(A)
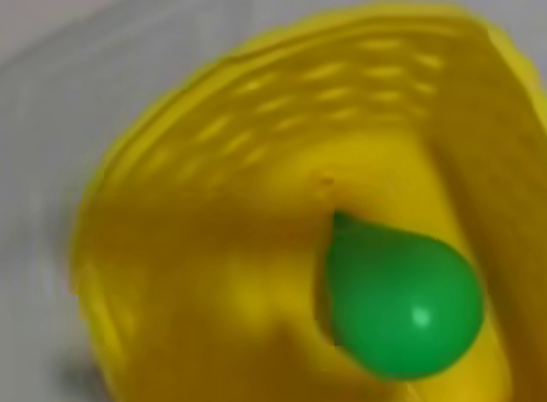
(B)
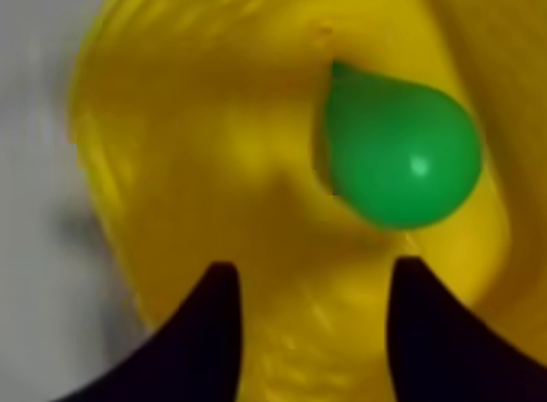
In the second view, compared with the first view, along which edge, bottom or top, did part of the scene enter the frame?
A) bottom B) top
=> A
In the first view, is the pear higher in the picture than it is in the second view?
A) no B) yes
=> A
